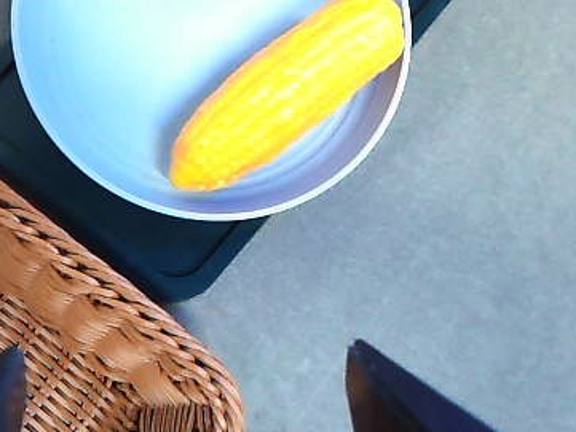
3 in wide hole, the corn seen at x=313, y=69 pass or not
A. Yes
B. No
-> A
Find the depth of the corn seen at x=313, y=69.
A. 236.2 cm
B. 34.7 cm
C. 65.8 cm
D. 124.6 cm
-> B
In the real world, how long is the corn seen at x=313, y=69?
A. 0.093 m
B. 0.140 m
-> B
